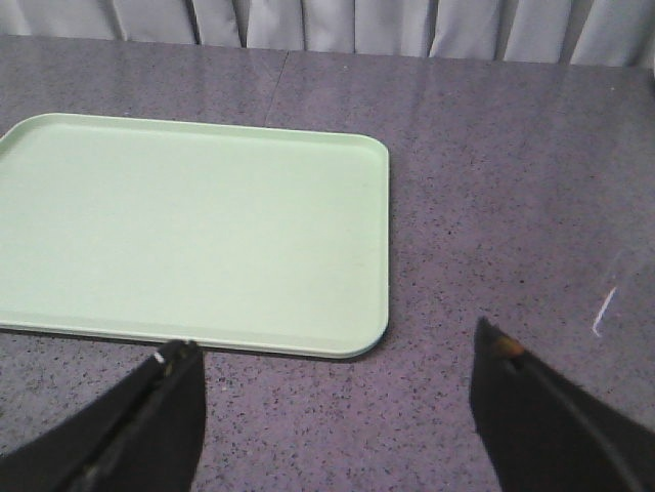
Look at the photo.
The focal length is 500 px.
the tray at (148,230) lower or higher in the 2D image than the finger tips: higher
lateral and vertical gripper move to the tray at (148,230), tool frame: 14.8 centimetres left; 7.1 centimetres down
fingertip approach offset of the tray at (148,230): 28.8 centimetres
